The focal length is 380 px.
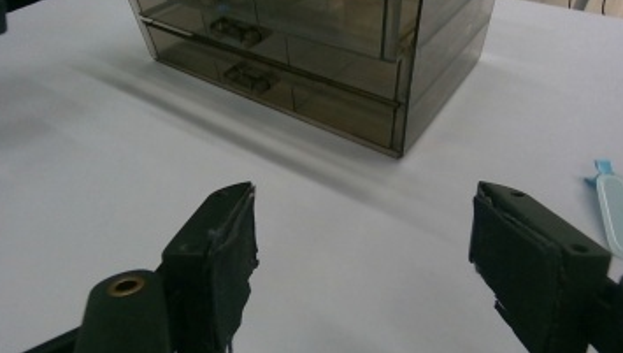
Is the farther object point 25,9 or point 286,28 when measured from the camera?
point 25,9

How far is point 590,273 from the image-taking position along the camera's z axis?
0.208 feet

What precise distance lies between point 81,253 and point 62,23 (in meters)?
0.300

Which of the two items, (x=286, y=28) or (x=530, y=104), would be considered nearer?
(x=286, y=28)

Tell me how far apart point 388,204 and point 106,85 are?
0.807 ft

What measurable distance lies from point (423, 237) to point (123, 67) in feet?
0.924

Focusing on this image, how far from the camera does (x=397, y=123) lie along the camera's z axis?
208mm

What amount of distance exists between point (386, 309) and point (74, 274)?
0.153m

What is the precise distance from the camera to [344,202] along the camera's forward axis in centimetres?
20.7

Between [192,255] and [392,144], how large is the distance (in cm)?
17.0

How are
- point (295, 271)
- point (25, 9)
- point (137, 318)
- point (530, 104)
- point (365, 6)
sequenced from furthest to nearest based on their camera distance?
point (25, 9) > point (530, 104) > point (295, 271) > point (365, 6) > point (137, 318)

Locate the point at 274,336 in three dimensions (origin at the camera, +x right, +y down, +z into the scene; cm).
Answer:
(-1.6, 6.8, 16.1)

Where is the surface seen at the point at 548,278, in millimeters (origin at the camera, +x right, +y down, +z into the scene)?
(44, 19, 67)

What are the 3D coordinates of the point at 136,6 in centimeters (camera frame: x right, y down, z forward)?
(-13.1, -12.8, 29.6)

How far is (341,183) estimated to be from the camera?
217 millimetres

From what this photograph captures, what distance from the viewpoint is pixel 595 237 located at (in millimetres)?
177

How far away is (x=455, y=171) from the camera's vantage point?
215 mm

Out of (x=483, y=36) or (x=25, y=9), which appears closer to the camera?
(x=483, y=36)

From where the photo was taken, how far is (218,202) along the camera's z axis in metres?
0.089

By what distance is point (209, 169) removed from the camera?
0.769 ft

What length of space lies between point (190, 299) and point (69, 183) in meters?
0.209

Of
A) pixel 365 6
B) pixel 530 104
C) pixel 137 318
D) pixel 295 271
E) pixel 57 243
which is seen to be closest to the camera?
pixel 137 318

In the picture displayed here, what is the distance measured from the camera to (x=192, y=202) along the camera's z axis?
217 mm
